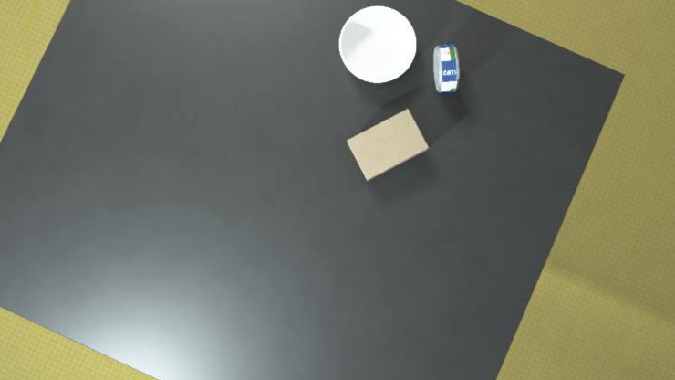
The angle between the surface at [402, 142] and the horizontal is 0°.
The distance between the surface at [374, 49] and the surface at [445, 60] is 152 millimetres.
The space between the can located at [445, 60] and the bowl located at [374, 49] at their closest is 35 millimetres.
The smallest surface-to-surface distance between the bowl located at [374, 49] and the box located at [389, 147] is 61 millimetres.
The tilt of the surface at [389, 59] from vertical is 89°.
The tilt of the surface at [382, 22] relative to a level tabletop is 40°.
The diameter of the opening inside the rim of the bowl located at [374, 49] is 135 millimetres.
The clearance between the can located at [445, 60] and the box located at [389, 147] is 66 millimetres.
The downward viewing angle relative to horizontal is 87°.
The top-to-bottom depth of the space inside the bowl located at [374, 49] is 40 millimetres.
